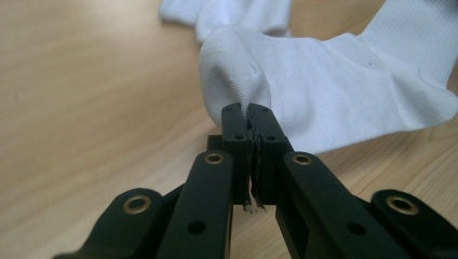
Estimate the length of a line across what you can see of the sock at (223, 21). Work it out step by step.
True size ≈ 12.1 cm
Opposite edges: (169, 21), (288, 21)
Size in the image = 288 − 169 = 119 px
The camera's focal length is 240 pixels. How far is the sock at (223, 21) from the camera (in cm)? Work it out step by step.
Depth = focal length × true size ÷ size in the image = 240 × 12.1 ÷ 119 = 24.4 cm
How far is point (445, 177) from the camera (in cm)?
18.5
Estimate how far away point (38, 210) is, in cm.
14.3
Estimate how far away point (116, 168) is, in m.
0.16
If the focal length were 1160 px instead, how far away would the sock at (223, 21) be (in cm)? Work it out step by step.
Depth = focal length × true size ÷ size in the image = 1160 × 12.1 ÷ 119 = 117.9 cm
